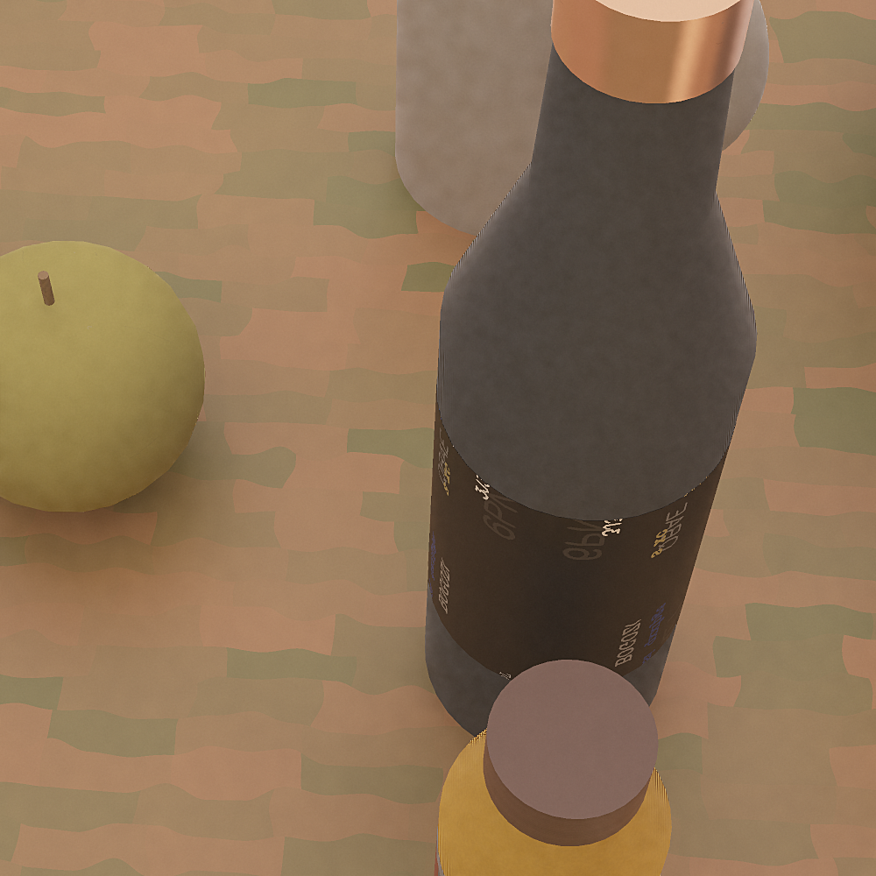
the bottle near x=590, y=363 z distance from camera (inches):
12.9
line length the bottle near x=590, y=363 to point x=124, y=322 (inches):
6.3
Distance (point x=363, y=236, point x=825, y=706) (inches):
7.4
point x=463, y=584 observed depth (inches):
15.8
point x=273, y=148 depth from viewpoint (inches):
22.0
